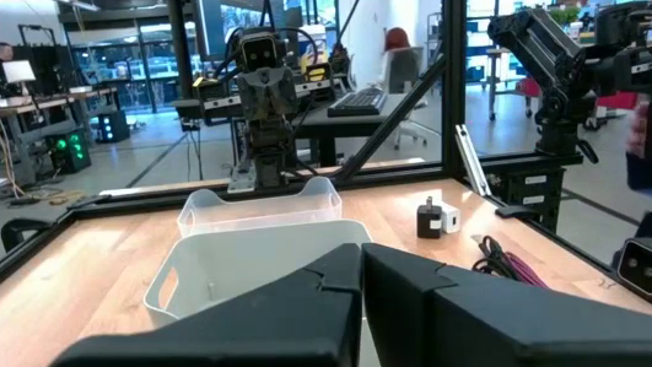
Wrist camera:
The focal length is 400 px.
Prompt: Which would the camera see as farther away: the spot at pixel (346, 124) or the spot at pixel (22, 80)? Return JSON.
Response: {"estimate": "spot at pixel (22, 80)"}

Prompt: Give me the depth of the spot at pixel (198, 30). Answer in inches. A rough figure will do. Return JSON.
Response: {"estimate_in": 48}

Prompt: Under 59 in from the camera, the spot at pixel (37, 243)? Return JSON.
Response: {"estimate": true}

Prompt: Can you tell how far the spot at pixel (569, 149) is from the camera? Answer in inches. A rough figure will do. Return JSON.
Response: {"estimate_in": 32}

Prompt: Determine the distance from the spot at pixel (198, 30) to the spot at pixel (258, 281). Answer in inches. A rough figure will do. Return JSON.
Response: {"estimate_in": 40}

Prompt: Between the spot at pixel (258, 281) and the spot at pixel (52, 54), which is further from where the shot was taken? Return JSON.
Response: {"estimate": "spot at pixel (52, 54)"}

